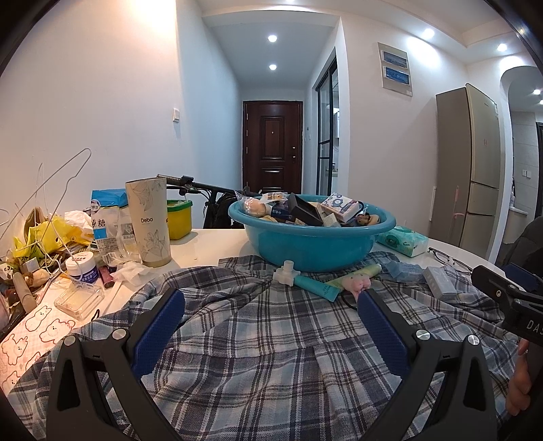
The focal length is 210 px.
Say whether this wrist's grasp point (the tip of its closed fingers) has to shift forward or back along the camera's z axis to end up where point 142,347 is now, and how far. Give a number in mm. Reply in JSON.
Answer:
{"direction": "back", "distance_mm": 72}

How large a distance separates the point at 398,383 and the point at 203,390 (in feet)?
0.60

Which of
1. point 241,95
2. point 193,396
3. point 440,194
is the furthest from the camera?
point 241,95

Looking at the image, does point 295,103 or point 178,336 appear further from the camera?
point 295,103

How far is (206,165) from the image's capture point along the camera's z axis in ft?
6.33

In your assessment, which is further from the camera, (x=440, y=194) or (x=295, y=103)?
(x=295, y=103)

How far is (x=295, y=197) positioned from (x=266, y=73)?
136.41 inches

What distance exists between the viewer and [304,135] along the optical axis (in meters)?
3.63

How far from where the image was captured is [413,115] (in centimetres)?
129.6

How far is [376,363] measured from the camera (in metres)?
0.16

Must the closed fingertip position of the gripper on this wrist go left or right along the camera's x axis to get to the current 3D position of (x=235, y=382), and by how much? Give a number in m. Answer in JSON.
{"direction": "left", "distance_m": 0.032}

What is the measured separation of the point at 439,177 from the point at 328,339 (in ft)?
6.49

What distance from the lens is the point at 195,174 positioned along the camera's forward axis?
1656 millimetres

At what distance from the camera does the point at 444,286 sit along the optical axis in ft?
0.77

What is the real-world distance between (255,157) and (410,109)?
3.14m

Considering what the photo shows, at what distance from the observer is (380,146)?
1.42m

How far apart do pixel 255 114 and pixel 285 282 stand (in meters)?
4.13

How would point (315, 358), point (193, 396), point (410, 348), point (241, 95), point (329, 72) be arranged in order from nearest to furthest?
1. point (410, 348)
2. point (193, 396)
3. point (315, 358)
4. point (329, 72)
5. point (241, 95)

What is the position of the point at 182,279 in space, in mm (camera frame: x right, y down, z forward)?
(-137, 77, 295)

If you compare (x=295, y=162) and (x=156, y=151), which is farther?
(x=295, y=162)

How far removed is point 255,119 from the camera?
3.72 meters

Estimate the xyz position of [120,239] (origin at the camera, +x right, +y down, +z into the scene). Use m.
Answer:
(-0.304, 0.021, 0.344)

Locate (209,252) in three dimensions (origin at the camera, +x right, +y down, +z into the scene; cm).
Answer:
(-13.1, 5.1, 43.0)

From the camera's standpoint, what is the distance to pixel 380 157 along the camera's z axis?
144.5 centimetres

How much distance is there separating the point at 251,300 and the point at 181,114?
148.3cm

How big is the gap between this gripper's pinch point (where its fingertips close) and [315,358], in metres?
0.12

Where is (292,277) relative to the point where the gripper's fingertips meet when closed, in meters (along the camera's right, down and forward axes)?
(0.032, 0.040, 0.180)
